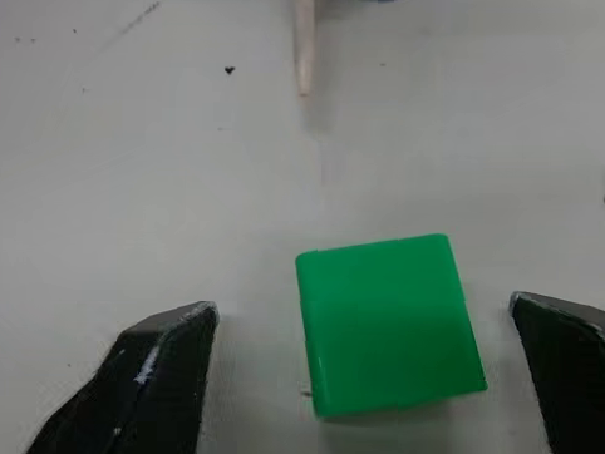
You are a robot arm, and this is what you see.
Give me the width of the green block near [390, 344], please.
approximately 2.9 cm
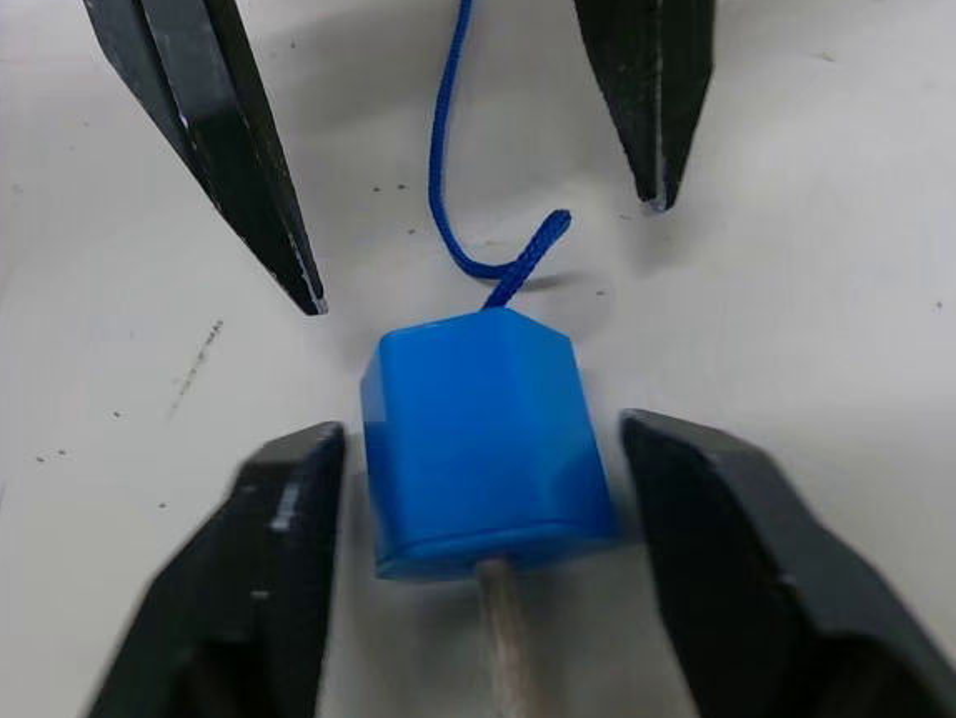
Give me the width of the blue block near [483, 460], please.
approximately 3.3 cm
